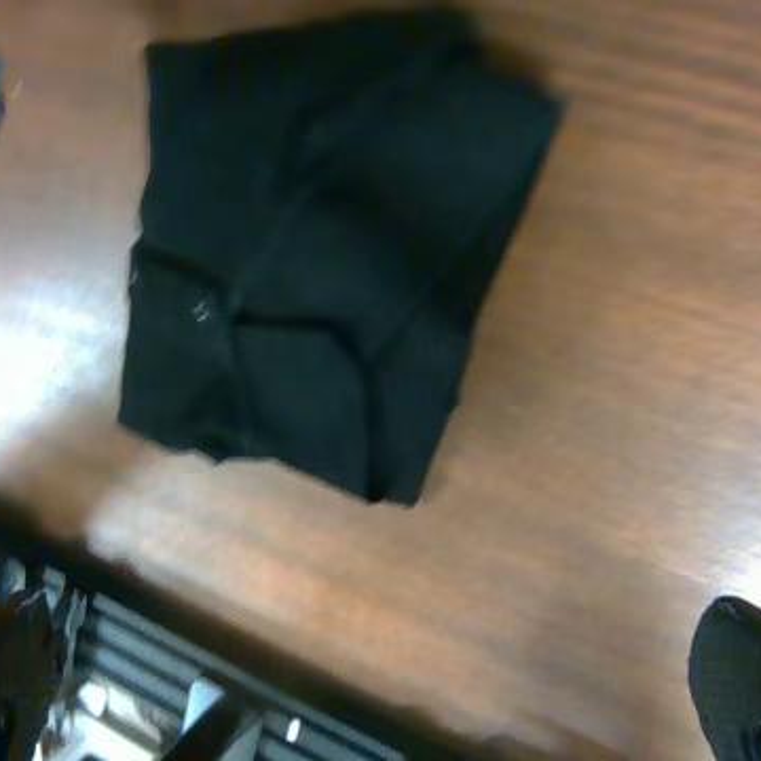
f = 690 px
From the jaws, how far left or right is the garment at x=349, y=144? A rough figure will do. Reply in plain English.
From here, 1 cm left.
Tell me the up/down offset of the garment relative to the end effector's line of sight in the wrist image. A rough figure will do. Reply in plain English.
Nudge it 4 cm up.
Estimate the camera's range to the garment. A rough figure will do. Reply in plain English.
Roughly 27 cm from the viewpoint.
